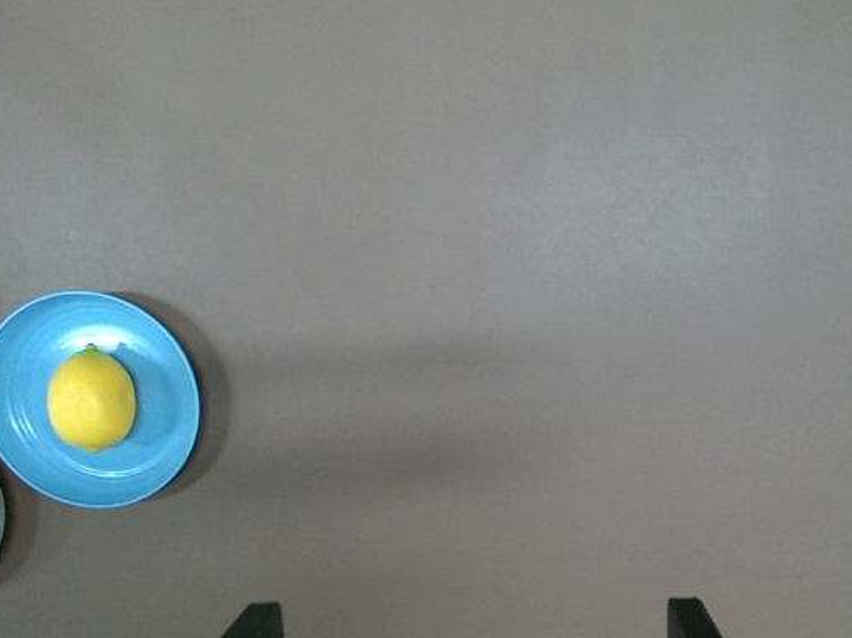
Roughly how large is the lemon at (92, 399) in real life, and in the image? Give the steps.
True span: about 7.8 cm
Edge pixels: (58, 435), (123, 369)
Apparent span = sqrt((123 - 58)^2 + (435 - 369)^2) = 93 px
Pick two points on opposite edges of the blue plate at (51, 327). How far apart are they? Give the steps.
True span: about 20.3 cm
Edge pixels: (89, 292), (89, 507)
Apparent span = 507 - 292 = 215 px
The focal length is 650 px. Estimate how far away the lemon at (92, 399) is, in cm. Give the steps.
Distance = focal length * true span / apparent span = 650 * 7.8 / 93 = 54.5 cm
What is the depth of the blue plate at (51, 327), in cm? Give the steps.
Distance = focal length * true span / apparent span = 650 * 20.3 / 215 = 61.4 cm
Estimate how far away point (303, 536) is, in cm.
62.8
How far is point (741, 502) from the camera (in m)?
0.61
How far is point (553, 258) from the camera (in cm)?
58.0
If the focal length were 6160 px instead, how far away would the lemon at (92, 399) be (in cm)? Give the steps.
Distance = focal length * true span / apparent span = 6160 * 7.8 / 93 = 516.6 cm
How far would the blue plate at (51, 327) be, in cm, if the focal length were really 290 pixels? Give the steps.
Distance = focal length * true span / apparent span = 290 * 20.3 / 215 = 27.4 cm
